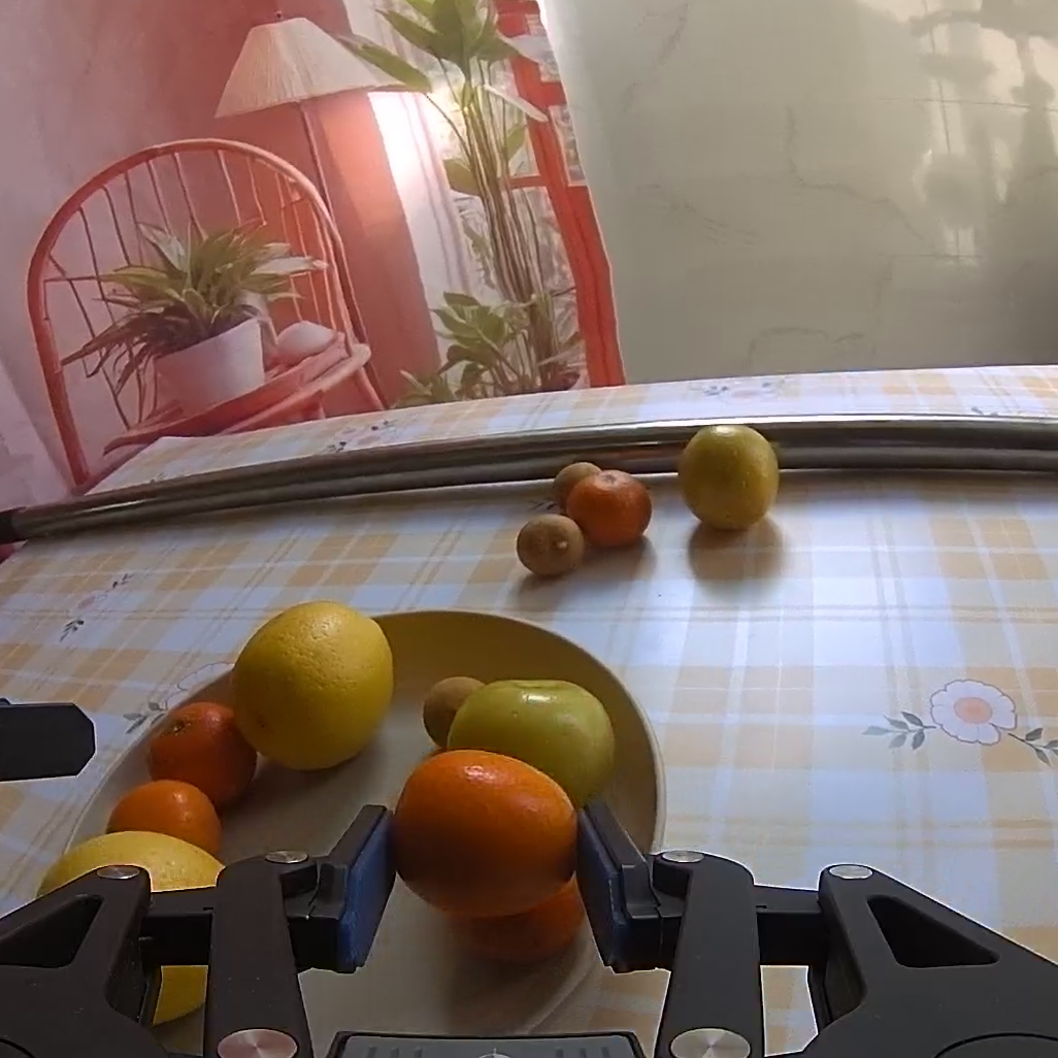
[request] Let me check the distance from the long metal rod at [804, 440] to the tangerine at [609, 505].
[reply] about 109mm
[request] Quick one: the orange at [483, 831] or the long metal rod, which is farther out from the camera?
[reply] the long metal rod
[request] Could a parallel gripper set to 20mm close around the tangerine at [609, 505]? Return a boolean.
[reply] false
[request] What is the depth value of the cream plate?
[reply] about 190mm
